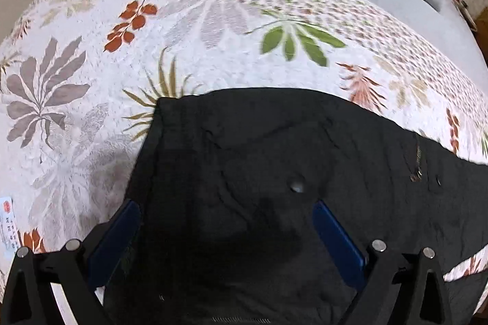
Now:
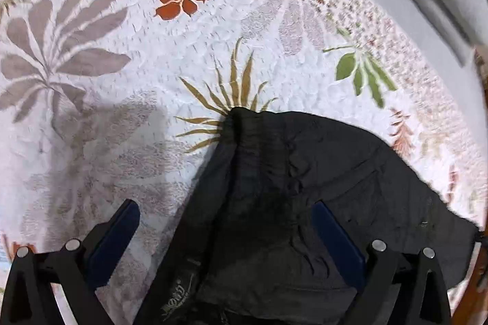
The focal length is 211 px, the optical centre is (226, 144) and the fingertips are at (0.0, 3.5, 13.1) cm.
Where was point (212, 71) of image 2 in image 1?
[145, 78]
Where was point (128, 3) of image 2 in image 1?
[86, 47]
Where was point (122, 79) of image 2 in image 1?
[85, 100]
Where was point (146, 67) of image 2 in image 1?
[101, 88]
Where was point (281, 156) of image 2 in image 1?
[199, 127]
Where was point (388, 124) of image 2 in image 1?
[338, 80]
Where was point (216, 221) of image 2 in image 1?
[152, 187]
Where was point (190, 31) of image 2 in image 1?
[129, 54]
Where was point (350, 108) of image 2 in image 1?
[283, 74]
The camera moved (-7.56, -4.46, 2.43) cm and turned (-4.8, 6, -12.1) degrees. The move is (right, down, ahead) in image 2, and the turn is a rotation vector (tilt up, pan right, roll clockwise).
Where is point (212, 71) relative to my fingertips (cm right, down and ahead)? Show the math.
In image 1: (145, 78)
Lens distortion: too large to triangulate
Depth ≈ 16.2 cm
Right of the camera ≈ -1.1 cm
Down from the camera ≈ -5.9 cm
Offset = (right, down, depth) − fingertips = (-1.1, -5.9, 16.2) − (0.0, 3.5, 13.1) = (-1.1, -9.4, 3.1) cm
Between the fingers? no
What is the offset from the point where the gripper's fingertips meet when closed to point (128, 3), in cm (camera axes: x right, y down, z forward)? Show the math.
In image 1: (86, 47)
Lens distortion: too large to triangulate
Depth ≈ 15.1 cm
Right of the camera ≈ -9.3 cm
Down from the camera ≈ -13.4 cm
Offset = (right, down, depth) − fingertips = (-9.3, -13.4, 15.1) − (0.0, 3.5, 13.1) = (-9.3, -16.9, 2.0) cm
Between the fingers? no
